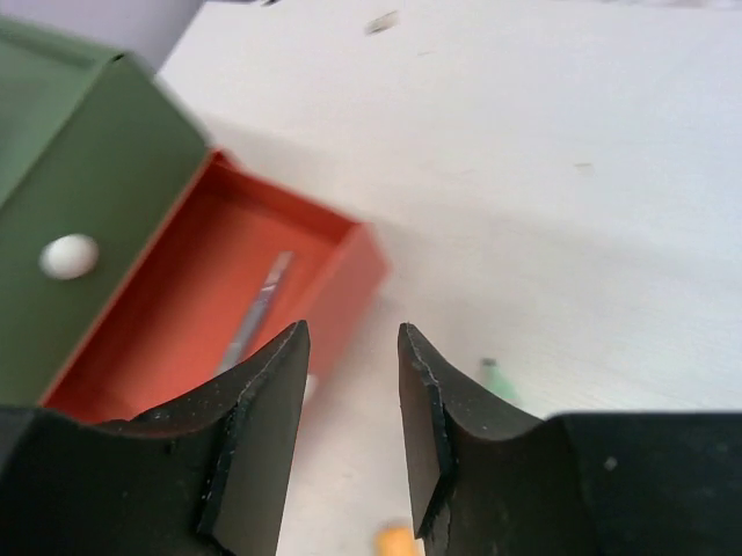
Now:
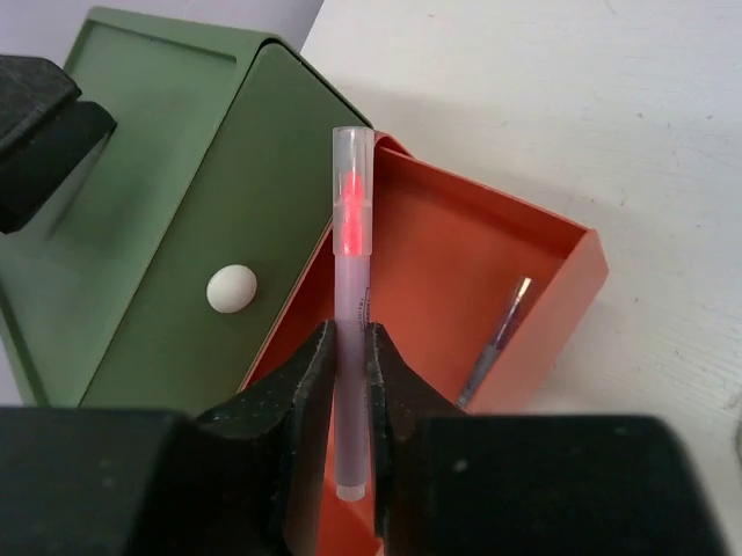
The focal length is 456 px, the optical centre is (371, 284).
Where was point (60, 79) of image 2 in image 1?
moved
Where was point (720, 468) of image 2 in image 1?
hidden
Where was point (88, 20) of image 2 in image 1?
out of view
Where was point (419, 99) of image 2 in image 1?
[259, 135]
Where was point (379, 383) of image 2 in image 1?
on the gripper
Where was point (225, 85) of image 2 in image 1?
[77, 85]
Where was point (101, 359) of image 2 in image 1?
out of view
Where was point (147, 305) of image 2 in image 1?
out of view
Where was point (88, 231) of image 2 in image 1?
out of view
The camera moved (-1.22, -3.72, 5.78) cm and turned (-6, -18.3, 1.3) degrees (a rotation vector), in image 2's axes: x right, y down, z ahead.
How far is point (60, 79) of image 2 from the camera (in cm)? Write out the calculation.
Match in image 1: it moved, so can't triangulate
Depth by eye ≈ 14.4 cm
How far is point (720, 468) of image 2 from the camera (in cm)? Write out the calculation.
Match in image 1: hidden, so can't triangulate
Depth by eye ≈ 22.8 cm
